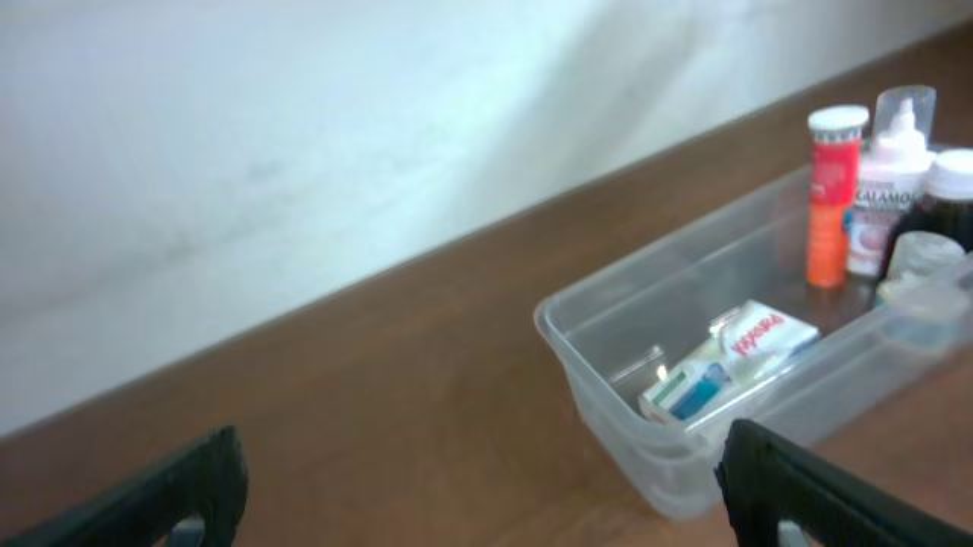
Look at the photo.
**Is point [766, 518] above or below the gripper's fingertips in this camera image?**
Below.

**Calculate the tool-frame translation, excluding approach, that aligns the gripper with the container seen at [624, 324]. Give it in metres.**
Right 0.101 metres, down 0.121 metres.

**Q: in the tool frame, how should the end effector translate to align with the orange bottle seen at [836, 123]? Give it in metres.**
Right 0.239 metres, up 0.018 metres.

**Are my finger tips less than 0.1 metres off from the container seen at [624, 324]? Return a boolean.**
False

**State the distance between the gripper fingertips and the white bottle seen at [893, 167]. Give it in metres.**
~0.399 metres.

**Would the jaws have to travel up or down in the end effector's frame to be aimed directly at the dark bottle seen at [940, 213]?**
Down.

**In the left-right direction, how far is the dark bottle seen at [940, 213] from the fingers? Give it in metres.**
Right 0.299 metres.

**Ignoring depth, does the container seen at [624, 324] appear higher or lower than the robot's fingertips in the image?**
Higher.

